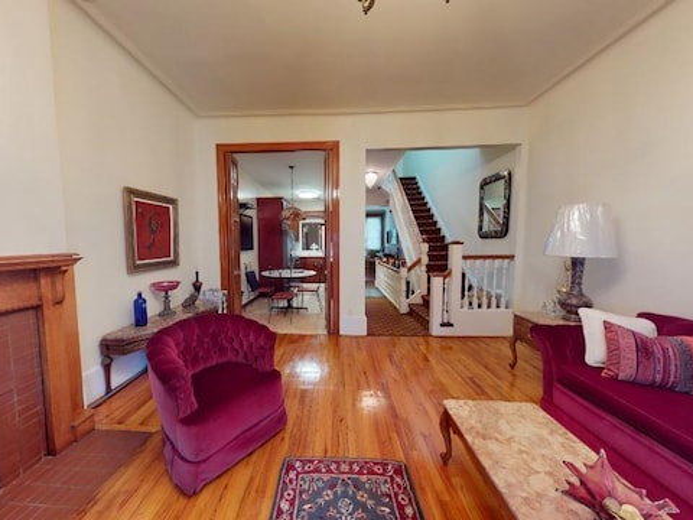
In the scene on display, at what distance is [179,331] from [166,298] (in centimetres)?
117

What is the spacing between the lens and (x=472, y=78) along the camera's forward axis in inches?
126

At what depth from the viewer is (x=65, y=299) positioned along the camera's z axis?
169 centimetres

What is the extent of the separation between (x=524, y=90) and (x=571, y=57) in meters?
0.60

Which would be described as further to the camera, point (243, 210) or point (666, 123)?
point (243, 210)

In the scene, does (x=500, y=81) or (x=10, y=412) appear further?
(x=500, y=81)

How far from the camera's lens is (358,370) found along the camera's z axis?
2947 mm

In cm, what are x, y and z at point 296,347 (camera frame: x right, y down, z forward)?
(-65, 108, 355)

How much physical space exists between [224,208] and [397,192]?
395 centimetres

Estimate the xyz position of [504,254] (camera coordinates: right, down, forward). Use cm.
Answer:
(209, -7, 415)

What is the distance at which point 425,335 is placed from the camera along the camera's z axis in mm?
4042

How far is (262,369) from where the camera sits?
199 cm

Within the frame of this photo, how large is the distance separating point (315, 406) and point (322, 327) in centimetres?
212

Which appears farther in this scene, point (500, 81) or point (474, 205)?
point (474, 205)

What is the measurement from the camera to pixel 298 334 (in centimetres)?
403

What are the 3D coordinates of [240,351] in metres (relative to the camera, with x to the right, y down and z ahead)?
(-0.79, 0.67, 2.05)

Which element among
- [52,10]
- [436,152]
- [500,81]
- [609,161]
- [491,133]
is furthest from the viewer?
[436,152]

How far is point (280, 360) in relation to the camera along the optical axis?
3.15m

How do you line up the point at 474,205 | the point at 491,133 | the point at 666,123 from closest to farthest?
the point at 666,123 → the point at 491,133 → the point at 474,205

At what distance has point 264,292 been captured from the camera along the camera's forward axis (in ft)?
21.5

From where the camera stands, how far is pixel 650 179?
2387mm

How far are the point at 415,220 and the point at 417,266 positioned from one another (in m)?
1.29

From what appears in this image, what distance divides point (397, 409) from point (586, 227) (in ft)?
6.74
